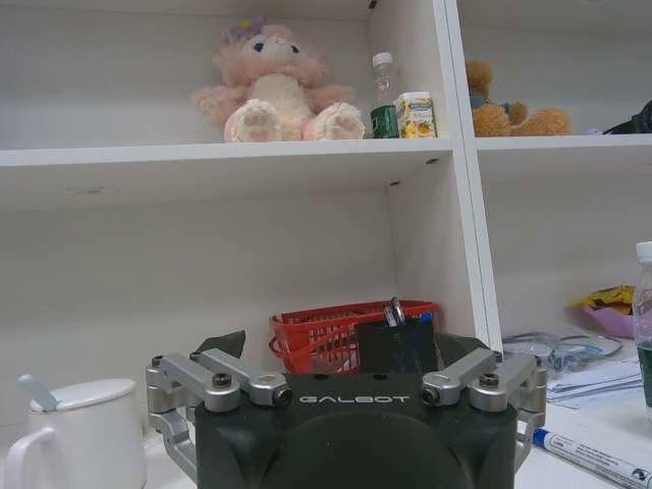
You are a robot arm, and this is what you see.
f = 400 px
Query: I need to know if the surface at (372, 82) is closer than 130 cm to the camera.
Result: Yes.
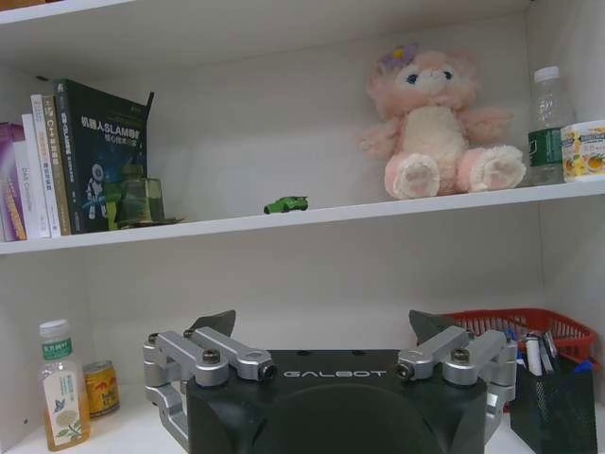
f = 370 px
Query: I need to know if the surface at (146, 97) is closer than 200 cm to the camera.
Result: Yes.
